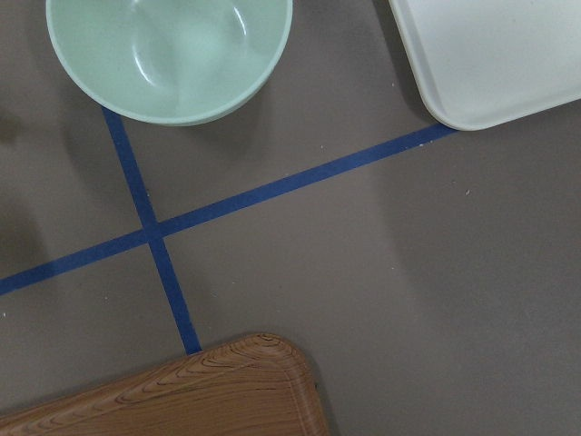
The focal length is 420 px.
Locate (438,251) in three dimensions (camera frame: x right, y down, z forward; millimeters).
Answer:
(100, 21, 286)

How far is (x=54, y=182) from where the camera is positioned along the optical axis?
0.919 feet

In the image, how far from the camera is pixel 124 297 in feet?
0.91

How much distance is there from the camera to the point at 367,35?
0.29 metres

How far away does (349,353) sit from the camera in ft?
0.92

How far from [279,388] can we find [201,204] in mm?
128

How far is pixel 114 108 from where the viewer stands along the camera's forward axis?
224 millimetres

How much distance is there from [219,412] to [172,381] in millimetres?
35

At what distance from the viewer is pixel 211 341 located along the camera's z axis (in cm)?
27.8

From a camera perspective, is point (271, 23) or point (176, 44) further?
point (176, 44)

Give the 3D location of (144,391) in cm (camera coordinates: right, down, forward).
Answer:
(-9.1, 10.7, 26.2)

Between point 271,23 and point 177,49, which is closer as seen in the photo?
point 271,23

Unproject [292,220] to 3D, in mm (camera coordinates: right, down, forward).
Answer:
(2, 0, 284)

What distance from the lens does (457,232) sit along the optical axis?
0.941 ft

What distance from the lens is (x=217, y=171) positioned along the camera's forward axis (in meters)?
0.28

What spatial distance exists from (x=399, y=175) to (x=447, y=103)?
0.06 meters

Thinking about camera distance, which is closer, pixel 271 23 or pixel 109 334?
pixel 271 23

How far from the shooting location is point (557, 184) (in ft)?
0.95

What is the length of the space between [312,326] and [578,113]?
0.779ft

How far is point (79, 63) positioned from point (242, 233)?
138 millimetres

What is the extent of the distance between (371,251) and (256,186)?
89mm
